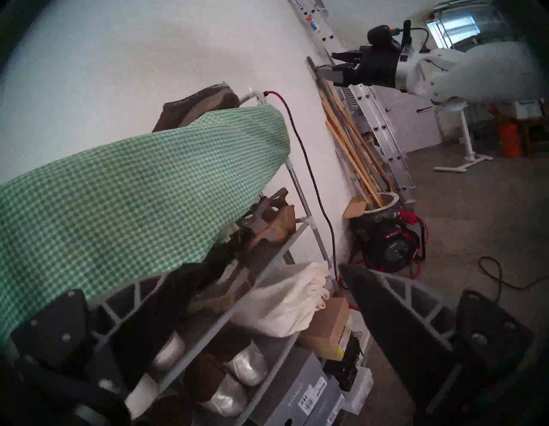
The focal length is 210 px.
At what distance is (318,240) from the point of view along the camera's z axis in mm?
579

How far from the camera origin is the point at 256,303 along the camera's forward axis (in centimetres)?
48.6

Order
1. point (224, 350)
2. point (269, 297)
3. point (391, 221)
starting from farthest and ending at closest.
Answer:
1. point (391, 221)
2. point (269, 297)
3. point (224, 350)

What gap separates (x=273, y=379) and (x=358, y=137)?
1.78 m

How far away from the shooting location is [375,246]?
3.674ft

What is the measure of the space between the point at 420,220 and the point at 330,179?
623 mm

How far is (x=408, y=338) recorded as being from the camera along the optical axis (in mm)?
63

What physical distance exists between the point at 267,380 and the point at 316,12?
2.41 metres

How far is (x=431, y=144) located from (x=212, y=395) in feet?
13.97

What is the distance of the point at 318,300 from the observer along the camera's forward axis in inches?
18.92

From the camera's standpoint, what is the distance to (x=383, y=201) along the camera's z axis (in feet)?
5.03

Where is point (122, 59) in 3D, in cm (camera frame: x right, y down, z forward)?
(-45.0, -45.6, 50.9)

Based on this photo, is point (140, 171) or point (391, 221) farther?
point (391, 221)

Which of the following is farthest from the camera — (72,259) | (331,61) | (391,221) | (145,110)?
(331,61)

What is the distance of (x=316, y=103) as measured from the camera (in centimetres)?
152.6

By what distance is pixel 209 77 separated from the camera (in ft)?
2.51

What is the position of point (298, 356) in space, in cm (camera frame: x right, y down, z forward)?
(5.5, 31.5, 42.5)

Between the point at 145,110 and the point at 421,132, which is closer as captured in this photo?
the point at 145,110

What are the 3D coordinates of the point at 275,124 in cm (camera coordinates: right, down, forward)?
(0.7, -18.6, 43.8)

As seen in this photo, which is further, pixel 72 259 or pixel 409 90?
pixel 409 90

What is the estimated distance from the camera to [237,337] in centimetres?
42.7

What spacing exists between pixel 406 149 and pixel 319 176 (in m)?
3.06

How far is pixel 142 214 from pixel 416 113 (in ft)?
13.76
